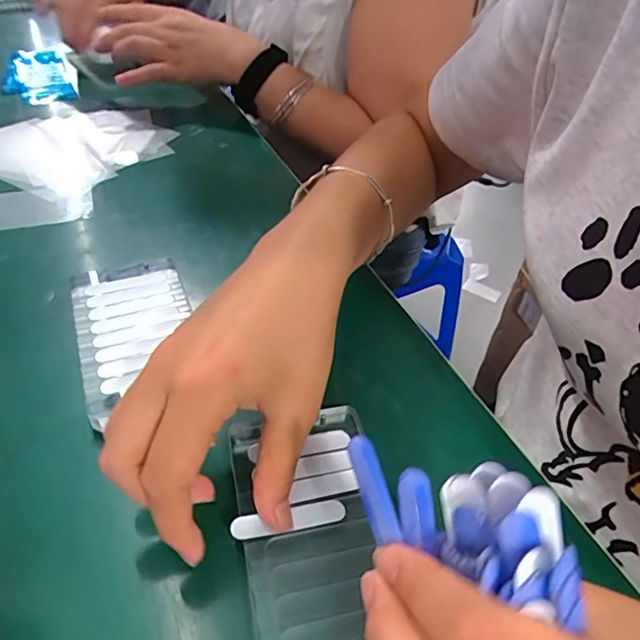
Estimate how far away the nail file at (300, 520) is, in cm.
23.2
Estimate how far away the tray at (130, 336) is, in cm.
32.0
